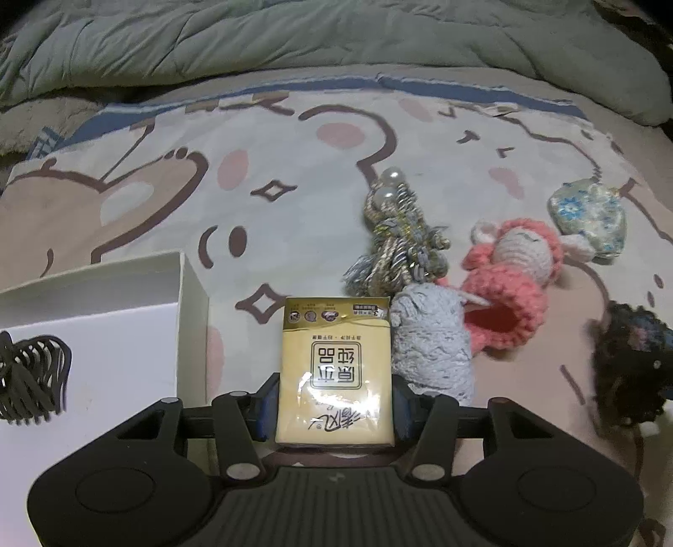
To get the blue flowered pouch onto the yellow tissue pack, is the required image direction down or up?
down
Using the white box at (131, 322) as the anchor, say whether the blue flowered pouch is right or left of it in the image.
right
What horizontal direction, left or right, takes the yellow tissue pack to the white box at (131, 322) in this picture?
left
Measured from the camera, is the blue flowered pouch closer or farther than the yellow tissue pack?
farther
